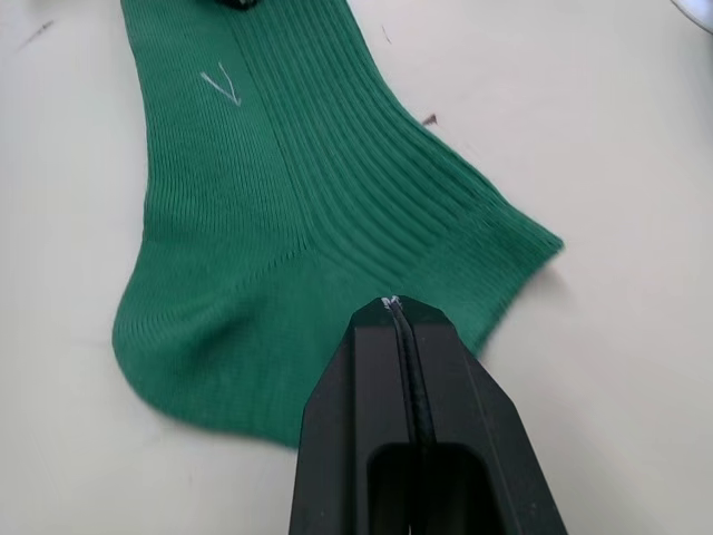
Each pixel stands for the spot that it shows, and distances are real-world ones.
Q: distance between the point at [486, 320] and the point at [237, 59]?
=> 4.8 inches
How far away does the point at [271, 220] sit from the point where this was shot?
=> 4.5 inches
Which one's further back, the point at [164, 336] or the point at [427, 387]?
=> the point at [164, 336]
